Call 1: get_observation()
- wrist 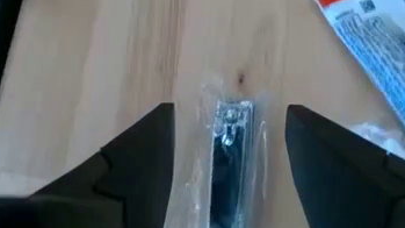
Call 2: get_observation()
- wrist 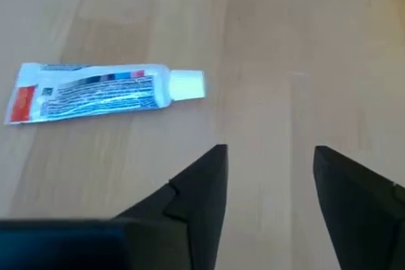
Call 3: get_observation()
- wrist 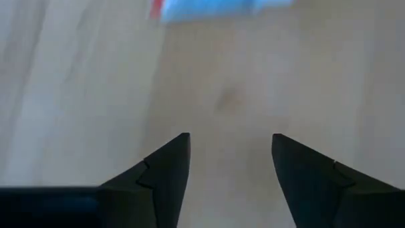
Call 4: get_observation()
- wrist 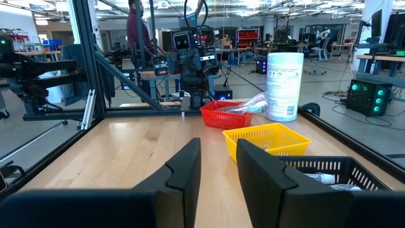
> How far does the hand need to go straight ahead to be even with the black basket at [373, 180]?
164mm
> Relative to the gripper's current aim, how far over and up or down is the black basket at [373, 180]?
257mm to the right, 153mm down
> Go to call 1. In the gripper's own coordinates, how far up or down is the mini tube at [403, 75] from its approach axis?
2mm up
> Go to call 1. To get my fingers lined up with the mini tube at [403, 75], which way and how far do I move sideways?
64mm to the right
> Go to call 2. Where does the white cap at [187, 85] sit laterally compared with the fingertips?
44mm to the left
